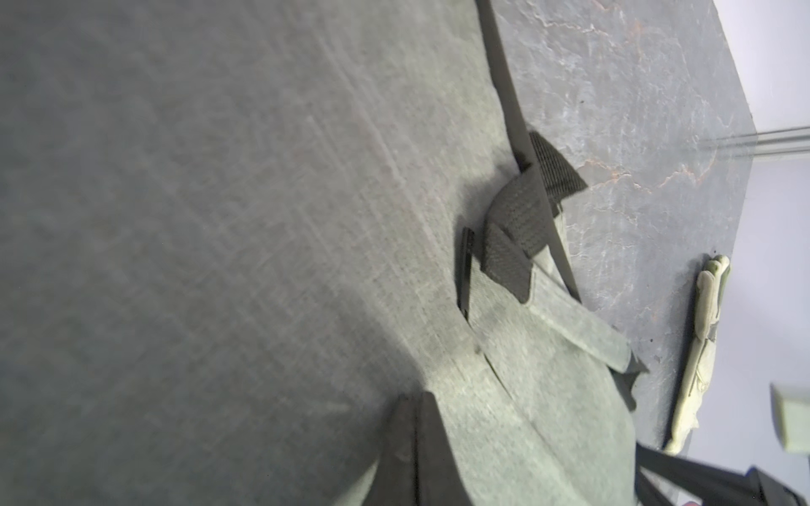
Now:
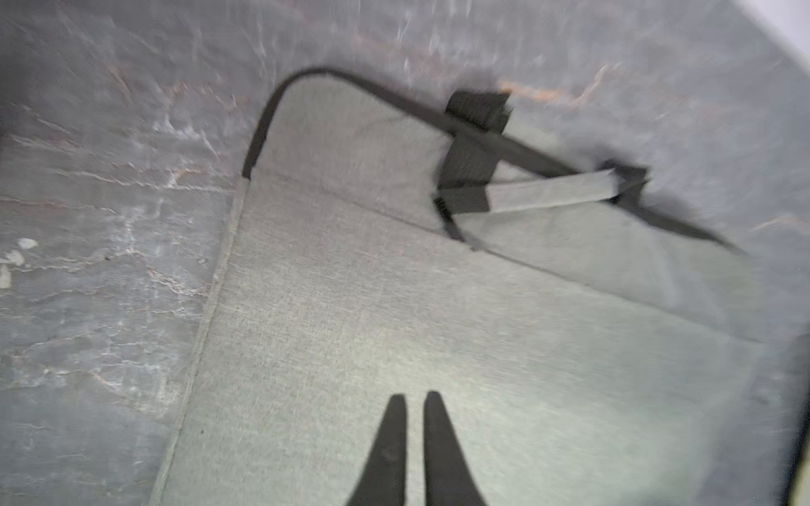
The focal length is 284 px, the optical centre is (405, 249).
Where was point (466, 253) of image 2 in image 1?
moved
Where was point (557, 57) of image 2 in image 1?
out of view
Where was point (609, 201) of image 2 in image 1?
moved
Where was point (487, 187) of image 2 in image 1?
moved
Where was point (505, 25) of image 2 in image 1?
out of view
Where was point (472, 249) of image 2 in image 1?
moved
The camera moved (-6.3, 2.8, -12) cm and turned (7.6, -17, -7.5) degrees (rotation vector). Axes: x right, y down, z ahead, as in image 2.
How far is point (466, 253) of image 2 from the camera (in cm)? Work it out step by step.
In image 1: it moved, so can't triangulate
Estimated depth ≈ 18.4 cm
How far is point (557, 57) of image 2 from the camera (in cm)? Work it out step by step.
In image 1: out of view, so can't triangulate
Estimated depth ≈ 23.6 cm
